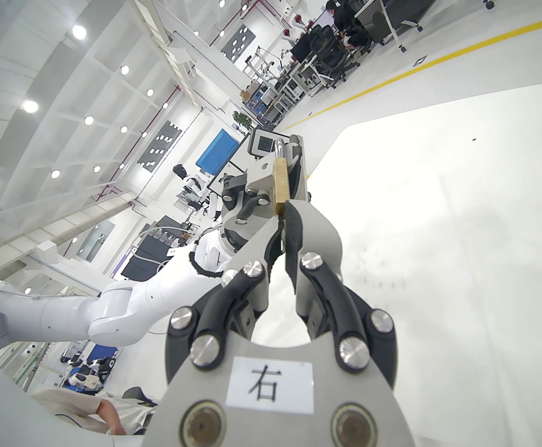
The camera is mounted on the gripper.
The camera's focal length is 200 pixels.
### Along the viewing direction, how far away is point <474, 156>?
260 mm.

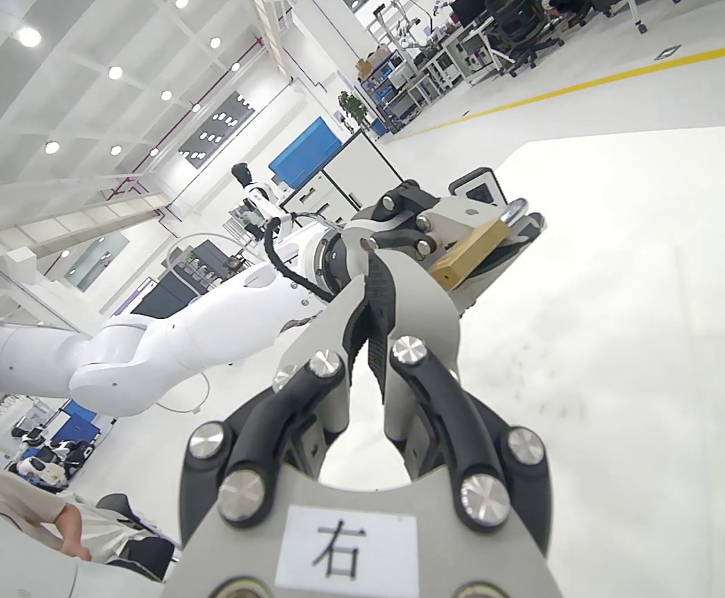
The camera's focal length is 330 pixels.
### Along the viewing direction, how far away is point <176, 113>?
5801 mm.

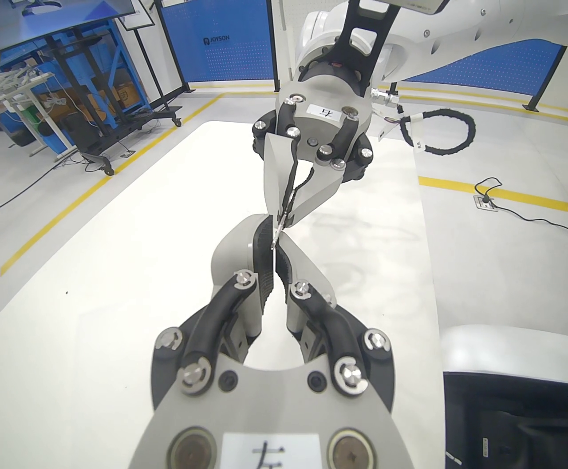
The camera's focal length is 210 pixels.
### Along the viewing direction, how far away is point <57, 184>?
1903 mm.

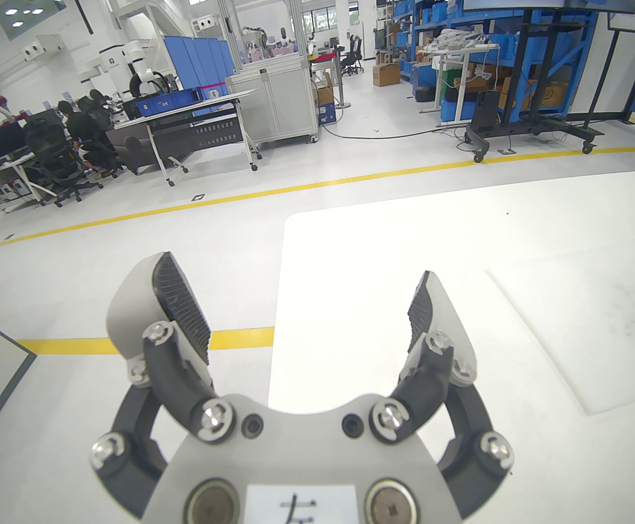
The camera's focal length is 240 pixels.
### Along the viewing direction, how far away is point <394, 218>?
472 mm.

